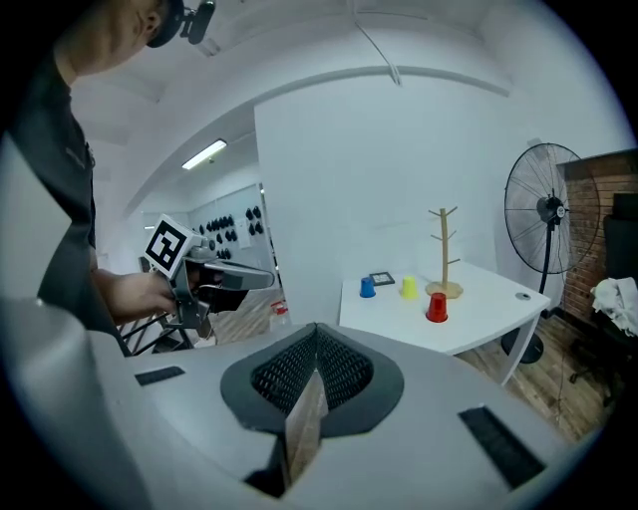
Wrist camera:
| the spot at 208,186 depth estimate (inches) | 116 |
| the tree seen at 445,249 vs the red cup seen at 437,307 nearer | red cup |
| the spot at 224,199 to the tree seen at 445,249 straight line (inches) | 158 |
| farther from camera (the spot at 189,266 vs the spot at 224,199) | spot at 224,199 |
